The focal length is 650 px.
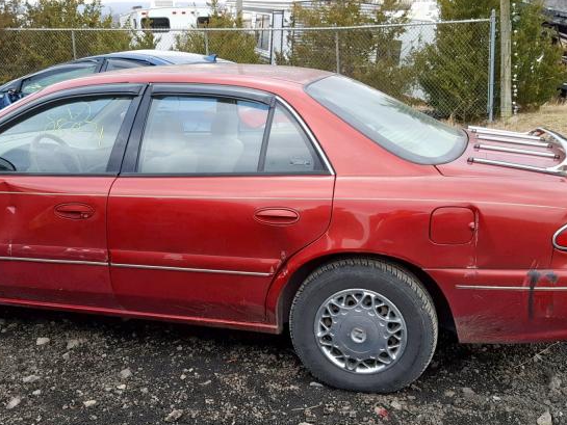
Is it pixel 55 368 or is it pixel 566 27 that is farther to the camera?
pixel 566 27

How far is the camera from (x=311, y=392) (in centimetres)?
322

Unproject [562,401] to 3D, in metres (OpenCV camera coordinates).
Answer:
(1.33, 0.90, 3.09)

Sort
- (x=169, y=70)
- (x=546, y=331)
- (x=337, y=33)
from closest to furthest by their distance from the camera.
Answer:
(x=546, y=331)
(x=169, y=70)
(x=337, y=33)

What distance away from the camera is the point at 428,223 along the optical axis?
2.93 metres

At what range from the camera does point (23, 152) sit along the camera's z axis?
369 centimetres

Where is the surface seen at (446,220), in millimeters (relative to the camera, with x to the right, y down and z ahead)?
(731, 37, 2914)

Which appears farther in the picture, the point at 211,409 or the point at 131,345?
the point at 131,345

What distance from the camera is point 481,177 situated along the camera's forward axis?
2.99m

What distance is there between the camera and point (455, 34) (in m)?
11.3

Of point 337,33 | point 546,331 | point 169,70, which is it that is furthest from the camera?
point 337,33

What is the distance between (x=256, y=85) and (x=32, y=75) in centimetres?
670

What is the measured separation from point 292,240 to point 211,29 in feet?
35.6

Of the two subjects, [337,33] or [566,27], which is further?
[566,27]

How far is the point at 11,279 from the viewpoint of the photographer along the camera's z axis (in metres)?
3.67

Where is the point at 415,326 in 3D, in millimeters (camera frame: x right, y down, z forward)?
(618, 535, 3038)

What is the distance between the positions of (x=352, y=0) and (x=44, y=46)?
6.76 meters

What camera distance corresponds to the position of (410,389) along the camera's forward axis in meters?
3.24

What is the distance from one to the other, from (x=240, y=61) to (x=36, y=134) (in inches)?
402

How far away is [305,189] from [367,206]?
31 centimetres

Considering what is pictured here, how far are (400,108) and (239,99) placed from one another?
3.54 feet

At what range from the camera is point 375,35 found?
12.1m

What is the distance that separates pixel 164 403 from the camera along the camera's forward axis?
3.13 meters
